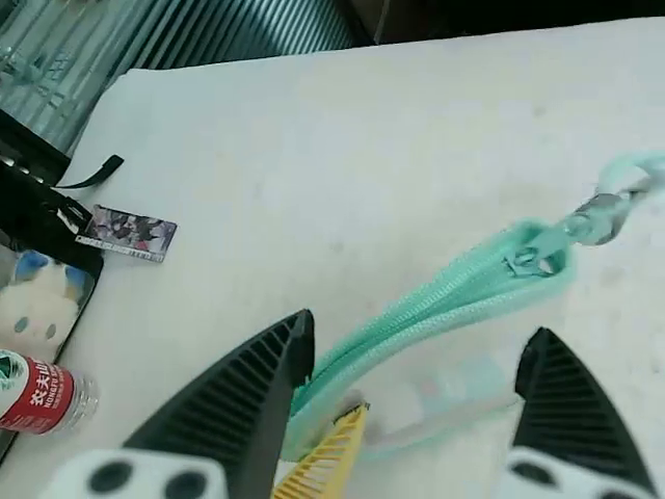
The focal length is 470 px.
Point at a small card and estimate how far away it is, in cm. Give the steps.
Position in the image: (129, 230)
Endpoints: (121, 252), (131, 213)
Size in the image = sqrt((131 - 121)^2 + (252 - 213)^2) = 40 px
True size: about 4.9 cm
Depth = focal length * true size / size in the image = 470 * 4.9 / 40 = 57.6 cm
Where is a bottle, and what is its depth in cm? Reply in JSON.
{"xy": [42, 396], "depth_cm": 42.3}
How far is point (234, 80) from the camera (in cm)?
61.0
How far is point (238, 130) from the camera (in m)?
0.569
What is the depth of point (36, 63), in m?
0.701
